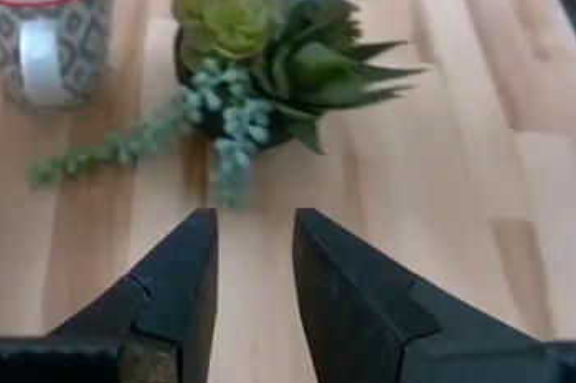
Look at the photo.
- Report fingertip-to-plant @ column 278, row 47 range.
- 18.0 cm
